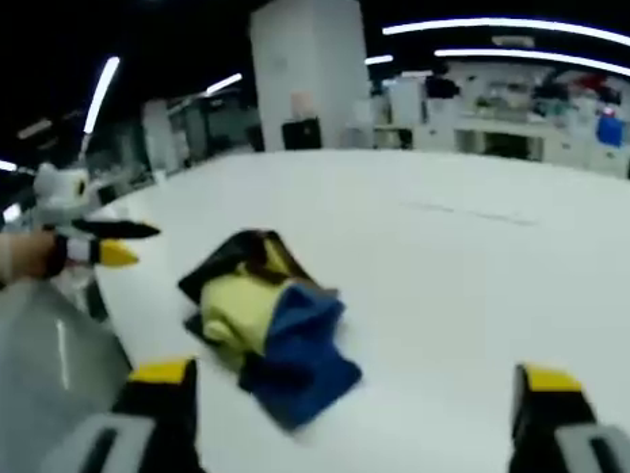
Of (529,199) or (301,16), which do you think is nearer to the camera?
(529,199)

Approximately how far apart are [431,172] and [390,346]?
70.5 centimetres

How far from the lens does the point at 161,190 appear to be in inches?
51.85

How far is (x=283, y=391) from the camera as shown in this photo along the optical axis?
0.697ft

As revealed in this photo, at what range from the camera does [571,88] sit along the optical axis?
3.416 m

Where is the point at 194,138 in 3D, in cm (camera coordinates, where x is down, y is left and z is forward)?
(-206.0, 264.7, 549.1)

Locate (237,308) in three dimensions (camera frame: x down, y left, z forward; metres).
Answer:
(0.071, 0.078, 0.271)

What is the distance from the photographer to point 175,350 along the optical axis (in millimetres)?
298

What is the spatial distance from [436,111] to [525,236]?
2259 millimetres

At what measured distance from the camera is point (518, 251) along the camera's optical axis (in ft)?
1.168

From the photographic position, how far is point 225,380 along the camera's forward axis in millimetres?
253

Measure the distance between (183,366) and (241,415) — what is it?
0.166 metres

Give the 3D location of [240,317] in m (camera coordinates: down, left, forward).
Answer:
(0.077, 0.072, 0.257)

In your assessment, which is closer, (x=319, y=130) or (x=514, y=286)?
(x=514, y=286)

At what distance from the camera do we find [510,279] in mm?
304

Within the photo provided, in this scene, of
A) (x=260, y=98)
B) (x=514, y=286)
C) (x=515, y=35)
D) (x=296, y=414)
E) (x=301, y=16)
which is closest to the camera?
(x=296, y=414)

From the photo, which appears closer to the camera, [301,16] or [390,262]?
[390,262]

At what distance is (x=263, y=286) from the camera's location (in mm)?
311

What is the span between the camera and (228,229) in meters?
0.626

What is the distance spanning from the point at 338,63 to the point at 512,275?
323.7cm

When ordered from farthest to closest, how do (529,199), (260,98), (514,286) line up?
(260,98) > (529,199) > (514,286)

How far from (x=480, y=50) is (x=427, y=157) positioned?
5642mm

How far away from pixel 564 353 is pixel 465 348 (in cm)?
11.0
